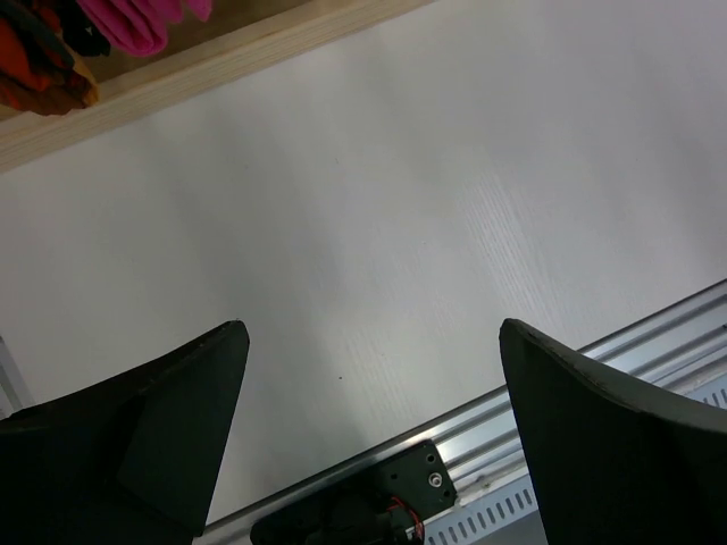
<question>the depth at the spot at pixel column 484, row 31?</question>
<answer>Approximately 0.440 m.</answer>
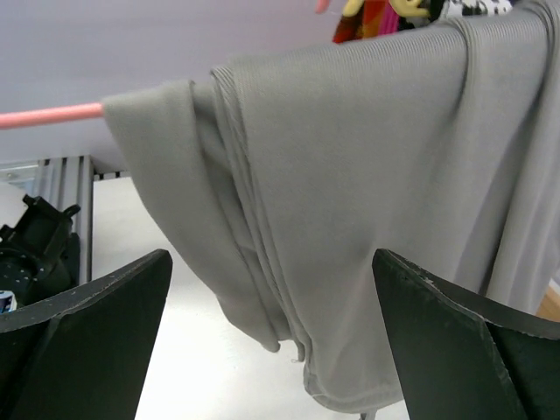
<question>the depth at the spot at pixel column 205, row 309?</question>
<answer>Approximately 0.471 m.</answer>
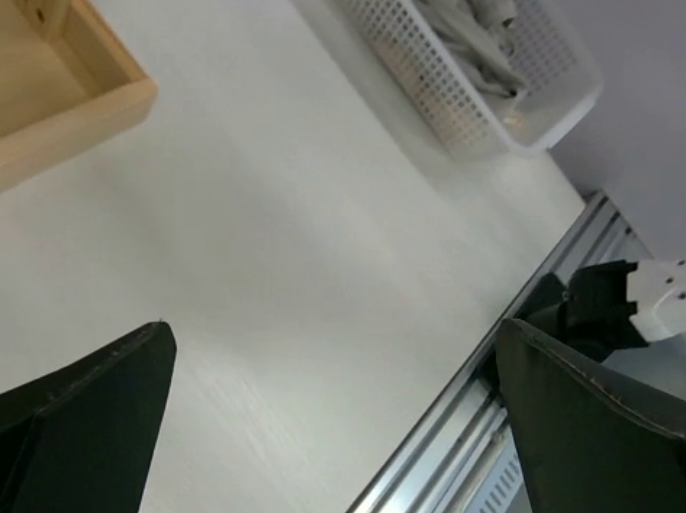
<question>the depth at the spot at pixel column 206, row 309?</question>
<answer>Approximately 0.481 m.</answer>
